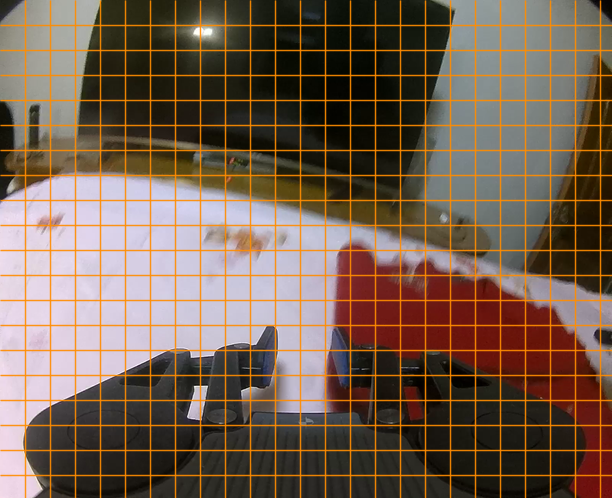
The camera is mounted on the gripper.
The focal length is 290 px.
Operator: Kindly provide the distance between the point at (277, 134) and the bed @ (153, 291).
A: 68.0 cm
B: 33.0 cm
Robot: A
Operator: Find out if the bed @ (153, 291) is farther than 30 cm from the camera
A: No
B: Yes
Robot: A
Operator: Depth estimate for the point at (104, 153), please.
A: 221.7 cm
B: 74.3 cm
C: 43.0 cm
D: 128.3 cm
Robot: B
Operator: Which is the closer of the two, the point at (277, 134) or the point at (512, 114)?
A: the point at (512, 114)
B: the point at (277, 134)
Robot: B
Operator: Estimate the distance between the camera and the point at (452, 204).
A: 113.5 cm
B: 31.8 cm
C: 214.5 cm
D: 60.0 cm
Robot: A
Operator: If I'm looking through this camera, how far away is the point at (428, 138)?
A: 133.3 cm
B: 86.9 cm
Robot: B
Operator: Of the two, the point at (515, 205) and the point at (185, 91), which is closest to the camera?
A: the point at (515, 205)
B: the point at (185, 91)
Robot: B
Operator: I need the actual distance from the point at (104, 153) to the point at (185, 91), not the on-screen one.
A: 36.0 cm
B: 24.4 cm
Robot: A
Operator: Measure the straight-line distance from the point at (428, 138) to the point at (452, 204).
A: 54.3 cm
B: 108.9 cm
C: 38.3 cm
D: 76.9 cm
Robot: C
